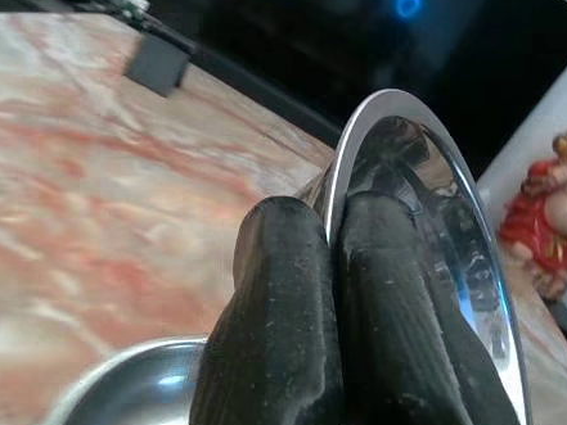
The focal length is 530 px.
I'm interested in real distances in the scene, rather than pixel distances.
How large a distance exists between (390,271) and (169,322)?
0.933 ft

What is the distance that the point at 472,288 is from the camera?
0.21m

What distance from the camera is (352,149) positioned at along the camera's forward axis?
0.362 feet

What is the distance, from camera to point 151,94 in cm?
66.9

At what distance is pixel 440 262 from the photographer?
0.681ft

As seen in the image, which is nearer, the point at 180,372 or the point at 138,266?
the point at 180,372

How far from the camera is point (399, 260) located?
2.94 inches

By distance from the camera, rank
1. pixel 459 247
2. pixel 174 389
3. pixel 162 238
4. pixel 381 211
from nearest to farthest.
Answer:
pixel 381 211 → pixel 459 247 → pixel 174 389 → pixel 162 238

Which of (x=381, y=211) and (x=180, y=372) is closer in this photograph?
(x=381, y=211)

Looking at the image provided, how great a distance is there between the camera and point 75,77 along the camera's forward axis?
0.58 m

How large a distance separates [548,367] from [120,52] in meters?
0.70

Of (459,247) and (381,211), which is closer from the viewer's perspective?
(381,211)

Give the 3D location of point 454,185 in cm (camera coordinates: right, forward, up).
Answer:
(6.3, 19.4, 1.0)

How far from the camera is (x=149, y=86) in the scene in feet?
2.23

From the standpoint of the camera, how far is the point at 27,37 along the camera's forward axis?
2.006ft

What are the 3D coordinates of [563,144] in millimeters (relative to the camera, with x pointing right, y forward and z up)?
(752, 1391, 183)

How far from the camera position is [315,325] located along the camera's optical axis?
63 millimetres

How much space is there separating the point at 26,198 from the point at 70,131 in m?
0.13

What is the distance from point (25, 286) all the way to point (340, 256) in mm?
268

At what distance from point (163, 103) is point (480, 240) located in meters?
0.54

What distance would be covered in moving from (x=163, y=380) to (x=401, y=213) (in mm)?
201

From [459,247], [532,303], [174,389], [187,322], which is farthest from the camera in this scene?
[532,303]

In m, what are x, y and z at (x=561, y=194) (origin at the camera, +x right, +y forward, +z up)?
(0.738, 1.380, 0.047)
